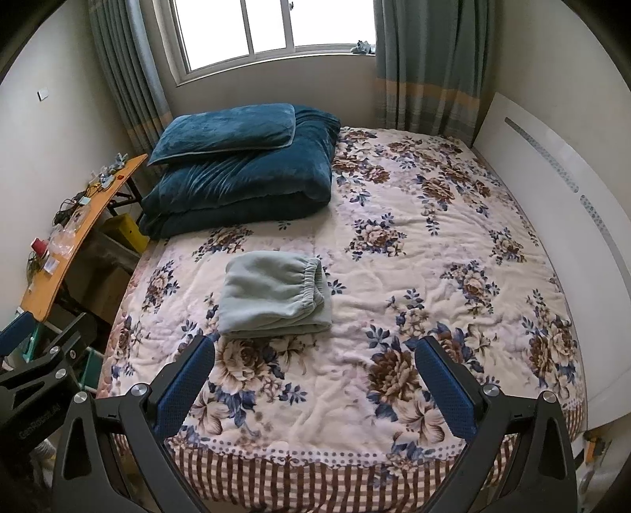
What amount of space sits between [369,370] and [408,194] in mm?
795

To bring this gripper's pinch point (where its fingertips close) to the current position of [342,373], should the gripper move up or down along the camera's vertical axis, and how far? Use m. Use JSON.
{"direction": "down", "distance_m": 0.244}

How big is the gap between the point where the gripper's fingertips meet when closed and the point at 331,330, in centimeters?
58.9

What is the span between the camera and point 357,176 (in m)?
1.123

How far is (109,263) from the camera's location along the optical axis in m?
1.297

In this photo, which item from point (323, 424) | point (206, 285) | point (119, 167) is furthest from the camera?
point (119, 167)

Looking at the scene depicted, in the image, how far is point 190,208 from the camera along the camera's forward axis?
0.940m

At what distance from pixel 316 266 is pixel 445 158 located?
112.6cm

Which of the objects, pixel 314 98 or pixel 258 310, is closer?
pixel 258 310

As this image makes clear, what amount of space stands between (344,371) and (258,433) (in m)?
0.293

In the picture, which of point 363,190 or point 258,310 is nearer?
point 258,310

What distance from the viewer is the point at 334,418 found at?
0.545m

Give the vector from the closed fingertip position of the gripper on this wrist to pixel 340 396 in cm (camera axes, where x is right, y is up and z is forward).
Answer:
(6.3, -29.8, 45.1)

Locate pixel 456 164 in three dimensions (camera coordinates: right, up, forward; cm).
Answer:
(82.1, 61.7, 117.1)

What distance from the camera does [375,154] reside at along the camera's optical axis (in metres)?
1.229

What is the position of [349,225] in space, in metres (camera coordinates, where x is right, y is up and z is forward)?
(0.128, 0.175, 0.946)

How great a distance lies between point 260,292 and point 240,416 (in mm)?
363

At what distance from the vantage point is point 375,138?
132.7 cm

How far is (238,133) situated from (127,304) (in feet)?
2.994

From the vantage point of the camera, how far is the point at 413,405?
1.805 ft

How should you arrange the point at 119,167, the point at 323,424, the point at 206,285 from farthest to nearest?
the point at 119,167 → the point at 206,285 → the point at 323,424

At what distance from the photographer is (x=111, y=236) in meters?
1.374

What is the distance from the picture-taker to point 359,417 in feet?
1.780

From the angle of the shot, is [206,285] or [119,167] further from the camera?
[119,167]

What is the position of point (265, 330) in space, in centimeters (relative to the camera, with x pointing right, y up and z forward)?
(-14.6, -17.5, 67.5)

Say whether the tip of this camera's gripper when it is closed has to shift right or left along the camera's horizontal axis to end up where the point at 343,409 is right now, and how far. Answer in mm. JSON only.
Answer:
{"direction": "right", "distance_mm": 69}

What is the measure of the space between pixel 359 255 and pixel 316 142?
0.576 m
